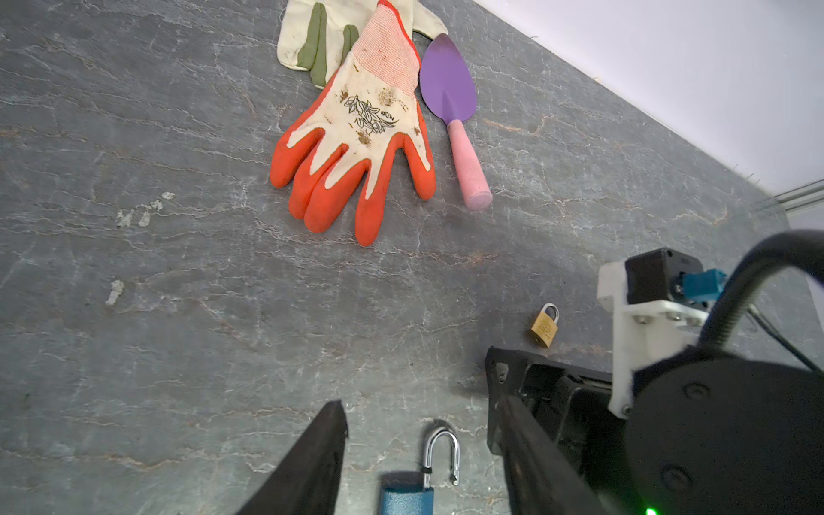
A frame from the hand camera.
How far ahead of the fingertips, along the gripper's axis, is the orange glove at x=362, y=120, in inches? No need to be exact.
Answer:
9 in
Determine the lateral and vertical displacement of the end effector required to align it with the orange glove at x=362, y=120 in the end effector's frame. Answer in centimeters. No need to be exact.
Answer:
left 5 cm, up 7 cm
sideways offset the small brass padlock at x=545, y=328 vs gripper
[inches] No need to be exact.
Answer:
right 5 in
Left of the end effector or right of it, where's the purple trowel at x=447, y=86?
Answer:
right
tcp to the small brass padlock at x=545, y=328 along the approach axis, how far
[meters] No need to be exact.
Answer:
0.16 m
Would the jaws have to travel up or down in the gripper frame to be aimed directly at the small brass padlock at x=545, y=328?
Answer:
down
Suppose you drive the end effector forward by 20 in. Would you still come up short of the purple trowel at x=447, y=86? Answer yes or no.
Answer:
no
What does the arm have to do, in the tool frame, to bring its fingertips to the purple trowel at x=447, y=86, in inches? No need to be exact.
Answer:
right 2 in, up 4 in, forward 12 in
